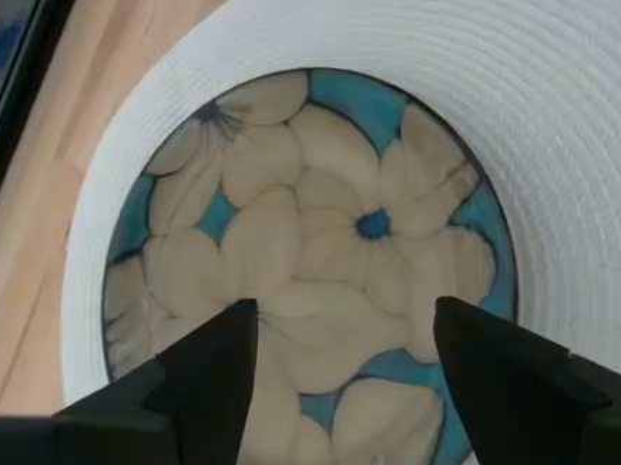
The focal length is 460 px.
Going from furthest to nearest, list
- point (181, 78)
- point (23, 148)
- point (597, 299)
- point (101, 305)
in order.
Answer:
point (23, 148) → point (181, 78) → point (101, 305) → point (597, 299)

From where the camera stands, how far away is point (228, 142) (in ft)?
0.798

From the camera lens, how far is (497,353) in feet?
0.256

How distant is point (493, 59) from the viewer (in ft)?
0.663

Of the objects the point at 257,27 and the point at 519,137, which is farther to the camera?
the point at 257,27

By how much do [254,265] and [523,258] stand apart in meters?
0.123

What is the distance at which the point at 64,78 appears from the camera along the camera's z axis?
14.14 inches

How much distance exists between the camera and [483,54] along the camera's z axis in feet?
0.670

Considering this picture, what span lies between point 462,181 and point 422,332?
0.202 feet

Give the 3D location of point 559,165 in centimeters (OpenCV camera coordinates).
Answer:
(9.9, -2.7, 18.3)

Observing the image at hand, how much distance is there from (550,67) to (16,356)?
37.6cm

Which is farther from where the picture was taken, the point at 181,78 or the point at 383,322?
the point at 181,78

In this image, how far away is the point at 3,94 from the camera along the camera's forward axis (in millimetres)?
362

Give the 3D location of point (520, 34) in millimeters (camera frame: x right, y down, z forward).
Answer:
(90, -85, 199)

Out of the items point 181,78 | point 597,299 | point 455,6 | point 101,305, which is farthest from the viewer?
point 181,78

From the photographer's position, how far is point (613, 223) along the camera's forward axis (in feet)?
0.573

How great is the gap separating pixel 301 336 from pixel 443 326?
12.0cm

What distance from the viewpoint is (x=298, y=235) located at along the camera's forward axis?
223mm

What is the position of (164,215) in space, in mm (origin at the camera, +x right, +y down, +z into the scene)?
(-80, -9, 253)

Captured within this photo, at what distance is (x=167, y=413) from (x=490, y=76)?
7.71 inches

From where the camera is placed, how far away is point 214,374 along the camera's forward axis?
0.071 meters

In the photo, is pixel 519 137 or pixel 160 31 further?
pixel 160 31
